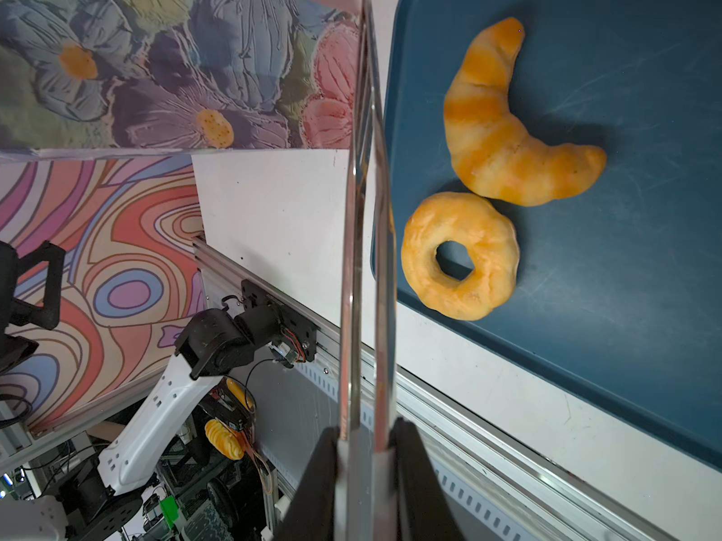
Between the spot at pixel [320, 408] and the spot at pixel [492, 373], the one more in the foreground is the spot at pixel [492, 373].
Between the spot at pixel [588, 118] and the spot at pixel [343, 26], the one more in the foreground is the spot at pixel [588, 118].
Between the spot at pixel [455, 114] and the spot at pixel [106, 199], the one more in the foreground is the spot at pixel [455, 114].
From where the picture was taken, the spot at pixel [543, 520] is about 12.1 inches away.
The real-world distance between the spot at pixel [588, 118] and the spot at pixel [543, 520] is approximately 13.8 inches.
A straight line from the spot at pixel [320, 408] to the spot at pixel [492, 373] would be 13.2 inches long.
